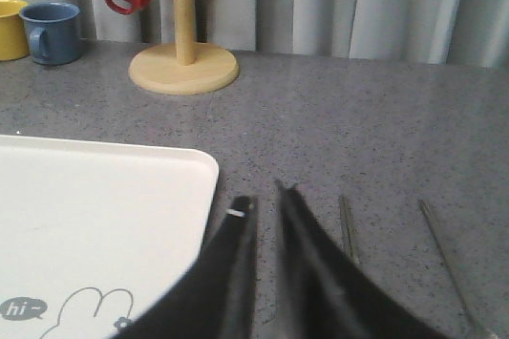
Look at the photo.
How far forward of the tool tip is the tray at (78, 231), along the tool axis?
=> 227 mm
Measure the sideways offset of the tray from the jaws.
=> Left by 153 mm
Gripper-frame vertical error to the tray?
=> Down by 166 mm
